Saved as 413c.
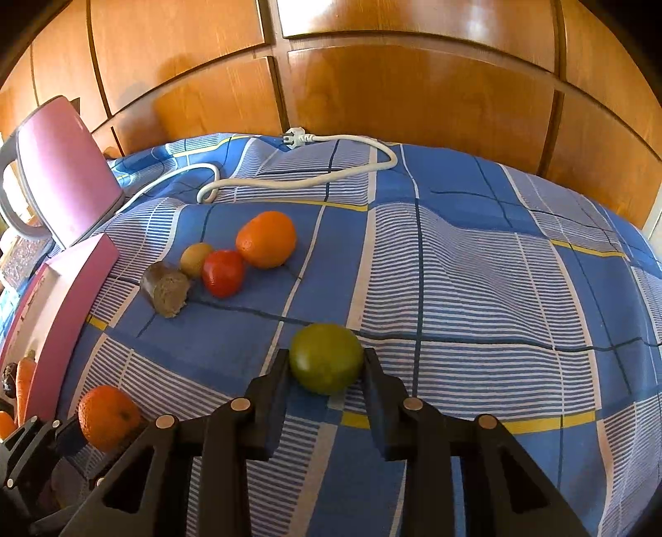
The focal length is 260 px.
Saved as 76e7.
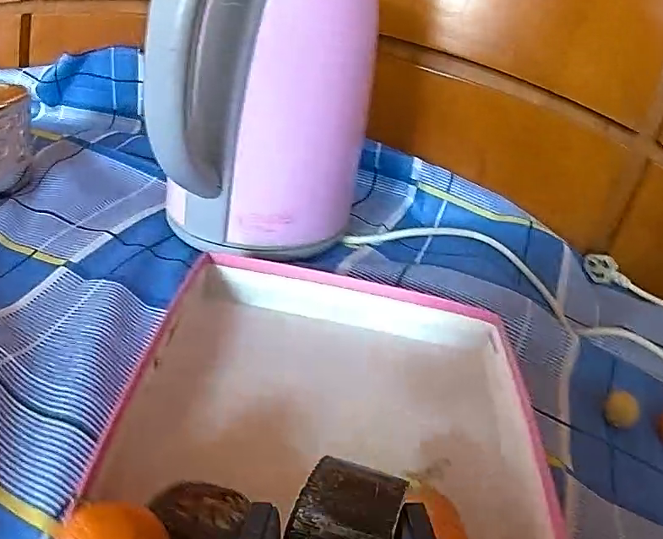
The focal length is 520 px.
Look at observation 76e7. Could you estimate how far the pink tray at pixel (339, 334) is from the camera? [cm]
31

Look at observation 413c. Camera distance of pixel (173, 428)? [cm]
6

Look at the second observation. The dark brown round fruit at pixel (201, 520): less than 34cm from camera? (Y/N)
Y.

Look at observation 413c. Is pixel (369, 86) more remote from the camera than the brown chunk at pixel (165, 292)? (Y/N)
Y.

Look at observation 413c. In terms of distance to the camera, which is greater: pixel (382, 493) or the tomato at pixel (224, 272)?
tomato at pixel (224, 272)

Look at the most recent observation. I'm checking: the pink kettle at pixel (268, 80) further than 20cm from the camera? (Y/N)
Y.

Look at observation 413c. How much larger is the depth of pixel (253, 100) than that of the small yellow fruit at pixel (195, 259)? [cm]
12

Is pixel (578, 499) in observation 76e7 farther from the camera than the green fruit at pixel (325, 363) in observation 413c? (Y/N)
Y.

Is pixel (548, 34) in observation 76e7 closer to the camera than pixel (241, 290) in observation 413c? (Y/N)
N.

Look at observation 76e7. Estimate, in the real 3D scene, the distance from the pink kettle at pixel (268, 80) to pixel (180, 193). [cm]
10

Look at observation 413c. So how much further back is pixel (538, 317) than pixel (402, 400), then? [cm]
4

